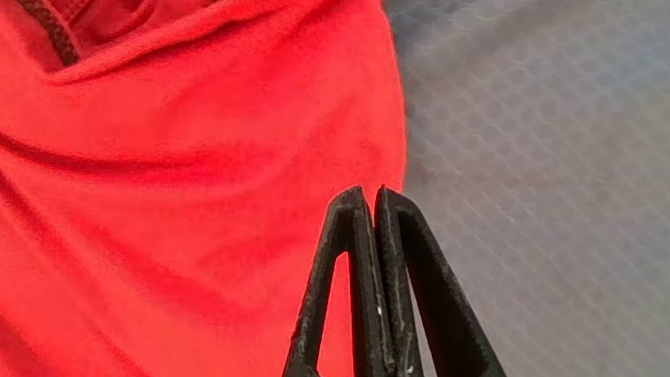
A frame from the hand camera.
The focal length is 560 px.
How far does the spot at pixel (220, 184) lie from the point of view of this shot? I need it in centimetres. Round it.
roughly 17 cm
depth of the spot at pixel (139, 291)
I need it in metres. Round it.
roughly 0.18 m
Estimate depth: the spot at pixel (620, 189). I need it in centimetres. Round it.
roughly 22 cm
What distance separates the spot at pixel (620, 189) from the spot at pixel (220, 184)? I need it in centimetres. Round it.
roughly 15 cm
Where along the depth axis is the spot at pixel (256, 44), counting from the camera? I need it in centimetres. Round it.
roughly 17 cm
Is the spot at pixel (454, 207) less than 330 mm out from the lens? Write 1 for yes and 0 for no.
1
